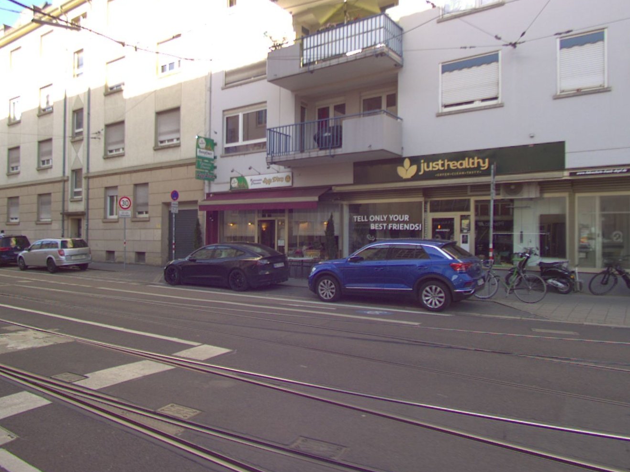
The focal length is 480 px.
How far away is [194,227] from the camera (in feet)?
68.2

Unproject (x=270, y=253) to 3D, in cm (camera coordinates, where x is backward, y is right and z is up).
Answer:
(-1428, -137, -52)

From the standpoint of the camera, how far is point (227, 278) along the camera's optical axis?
46.1 feet

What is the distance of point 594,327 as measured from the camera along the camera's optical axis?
8.87m

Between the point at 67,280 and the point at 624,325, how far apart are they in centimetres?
1620

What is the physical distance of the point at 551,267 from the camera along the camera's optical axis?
1370 cm

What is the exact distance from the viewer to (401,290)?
11043 millimetres

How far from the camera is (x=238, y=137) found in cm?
1901

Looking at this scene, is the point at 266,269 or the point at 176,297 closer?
the point at 176,297

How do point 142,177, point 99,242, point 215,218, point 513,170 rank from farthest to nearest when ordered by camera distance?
point 99,242, point 142,177, point 215,218, point 513,170

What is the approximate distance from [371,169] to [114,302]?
9178mm

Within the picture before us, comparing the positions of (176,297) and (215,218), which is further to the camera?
(215,218)

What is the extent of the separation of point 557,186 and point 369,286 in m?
6.64

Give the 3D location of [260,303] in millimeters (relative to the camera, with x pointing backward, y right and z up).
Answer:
(-11178, -1300, -1537)

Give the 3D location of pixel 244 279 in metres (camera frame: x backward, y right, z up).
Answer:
(-13.87, -2.09, -1.24)

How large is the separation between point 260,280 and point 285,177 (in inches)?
208

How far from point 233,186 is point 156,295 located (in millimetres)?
7523

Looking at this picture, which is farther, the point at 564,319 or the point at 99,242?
the point at 99,242

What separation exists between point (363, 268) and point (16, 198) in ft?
89.0

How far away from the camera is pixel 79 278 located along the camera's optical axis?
18275 millimetres

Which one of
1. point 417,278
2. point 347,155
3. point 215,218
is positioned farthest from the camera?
point 215,218

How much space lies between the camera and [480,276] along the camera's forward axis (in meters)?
10.7

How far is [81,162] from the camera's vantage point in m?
25.0
